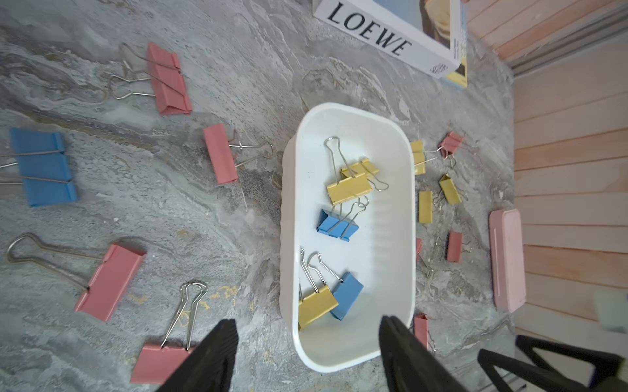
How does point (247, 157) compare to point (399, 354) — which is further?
point (247, 157)

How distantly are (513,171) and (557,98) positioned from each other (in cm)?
17.4

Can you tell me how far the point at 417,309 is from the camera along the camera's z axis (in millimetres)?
356

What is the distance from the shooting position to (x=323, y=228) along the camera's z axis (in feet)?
0.89

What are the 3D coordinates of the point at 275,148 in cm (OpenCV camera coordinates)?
(-3.8, -5.6, 25.3)

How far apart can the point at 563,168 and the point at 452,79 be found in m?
0.37

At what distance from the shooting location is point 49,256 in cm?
16.7

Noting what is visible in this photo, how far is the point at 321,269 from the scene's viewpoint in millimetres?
272

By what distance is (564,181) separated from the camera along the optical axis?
20.05 inches

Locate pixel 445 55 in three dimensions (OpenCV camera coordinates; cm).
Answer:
(21.8, -21.6, 34.9)

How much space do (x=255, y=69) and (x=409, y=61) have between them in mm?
264

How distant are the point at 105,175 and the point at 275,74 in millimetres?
191

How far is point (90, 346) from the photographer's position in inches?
6.90

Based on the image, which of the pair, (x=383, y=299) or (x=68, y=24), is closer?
(x=68, y=24)

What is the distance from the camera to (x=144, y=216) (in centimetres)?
19.5

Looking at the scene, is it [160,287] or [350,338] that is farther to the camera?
[350,338]

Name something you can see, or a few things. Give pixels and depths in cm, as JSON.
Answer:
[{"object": "blue clip", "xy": [348, 295], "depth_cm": 27.8}, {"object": "yellow clip", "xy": [316, 305], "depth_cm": 25.5}]

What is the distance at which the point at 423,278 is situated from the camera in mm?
366
